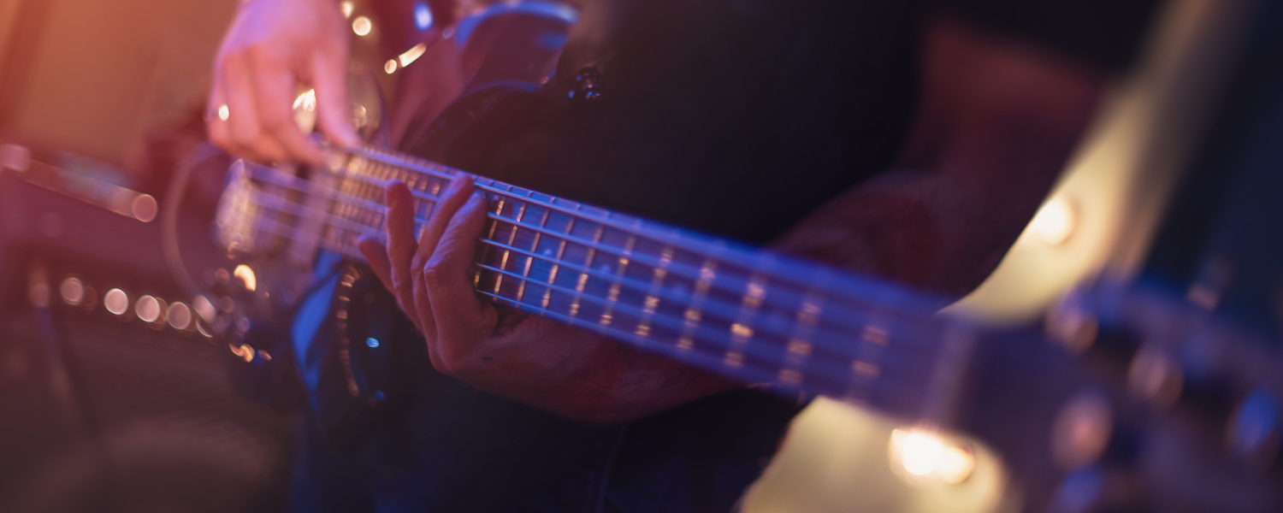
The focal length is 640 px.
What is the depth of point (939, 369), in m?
0.399
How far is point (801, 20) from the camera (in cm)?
55.9
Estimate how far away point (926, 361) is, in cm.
40.5
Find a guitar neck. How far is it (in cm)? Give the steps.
Position in the image: (635, 282)
Endpoints: (235, 179), (959, 364)
Size in pixels = sqrt((959 - 235)^2 + (364 - 179)^2) = 747 px
Physical size: about 55.0 cm
Distance = focal length * physical size / size in pixels = 640 * 55.0 / 747 = 47.1 cm
